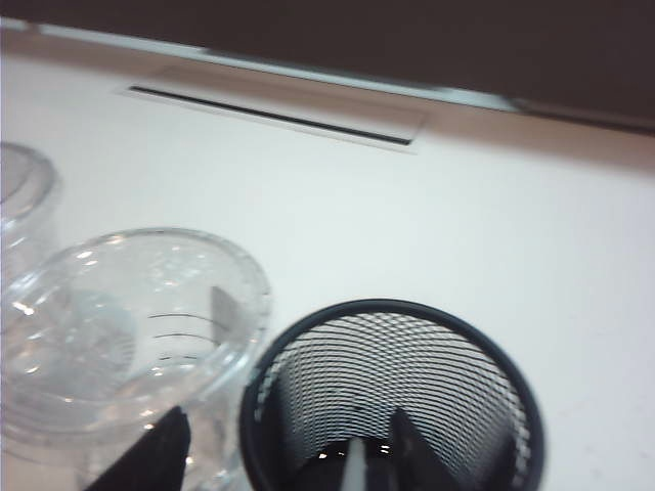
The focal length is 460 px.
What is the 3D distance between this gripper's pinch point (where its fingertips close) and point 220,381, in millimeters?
50

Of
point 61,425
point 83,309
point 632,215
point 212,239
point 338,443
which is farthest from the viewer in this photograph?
point 632,215

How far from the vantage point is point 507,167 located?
1.526 ft

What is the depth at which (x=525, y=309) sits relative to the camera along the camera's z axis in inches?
12.28

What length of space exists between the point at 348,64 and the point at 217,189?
30.3cm

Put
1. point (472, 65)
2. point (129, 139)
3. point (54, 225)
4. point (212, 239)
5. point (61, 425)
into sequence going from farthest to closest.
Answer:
point (472, 65) > point (129, 139) > point (54, 225) > point (212, 239) > point (61, 425)

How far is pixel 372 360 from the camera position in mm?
184

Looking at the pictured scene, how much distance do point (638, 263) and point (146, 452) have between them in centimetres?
37.7

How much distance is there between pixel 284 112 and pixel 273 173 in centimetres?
14.6

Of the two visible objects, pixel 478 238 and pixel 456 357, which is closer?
pixel 456 357

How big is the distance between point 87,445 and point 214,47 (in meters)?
0.66

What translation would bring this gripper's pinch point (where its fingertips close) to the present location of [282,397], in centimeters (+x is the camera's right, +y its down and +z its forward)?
(-0.9, 1.7, 6.8)

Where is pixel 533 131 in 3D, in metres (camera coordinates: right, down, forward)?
(0.228, -0.128, 0.533)

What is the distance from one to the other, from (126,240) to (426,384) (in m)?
0.13

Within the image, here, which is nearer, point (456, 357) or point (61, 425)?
point (61, 425)

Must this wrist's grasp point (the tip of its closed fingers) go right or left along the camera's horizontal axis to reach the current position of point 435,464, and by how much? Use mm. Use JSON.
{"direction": "right", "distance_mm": 27}

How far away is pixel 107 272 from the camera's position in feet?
0.56

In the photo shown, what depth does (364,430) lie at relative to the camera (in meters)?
0.21

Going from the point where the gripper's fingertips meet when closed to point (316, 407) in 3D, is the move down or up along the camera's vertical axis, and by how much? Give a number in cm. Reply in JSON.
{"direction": "down", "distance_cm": 2.9}

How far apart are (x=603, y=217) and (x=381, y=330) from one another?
1.027 feet

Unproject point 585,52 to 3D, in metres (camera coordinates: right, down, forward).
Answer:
(0.271, -0.206, 0.502)

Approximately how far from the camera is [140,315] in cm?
17.1

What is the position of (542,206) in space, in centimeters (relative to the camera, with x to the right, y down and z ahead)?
(18.4, -3.3, 41.1)

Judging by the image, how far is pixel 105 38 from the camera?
0.74 metres

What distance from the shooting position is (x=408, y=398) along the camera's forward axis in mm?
186

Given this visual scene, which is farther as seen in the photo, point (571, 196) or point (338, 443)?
point (571, 196)

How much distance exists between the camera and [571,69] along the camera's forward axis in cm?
51.9
